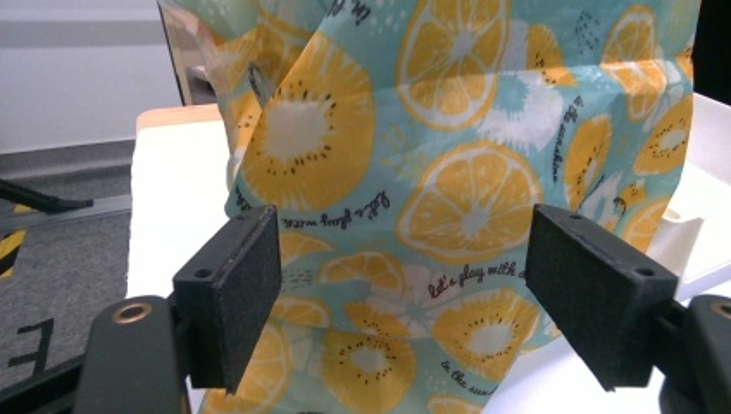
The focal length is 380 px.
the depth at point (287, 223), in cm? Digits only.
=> 9.6
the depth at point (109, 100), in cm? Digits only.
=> 129.2
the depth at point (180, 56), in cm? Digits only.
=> 132.2
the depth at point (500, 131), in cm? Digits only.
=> 12.2
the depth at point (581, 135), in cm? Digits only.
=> 14.2
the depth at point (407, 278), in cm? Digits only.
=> 14.6
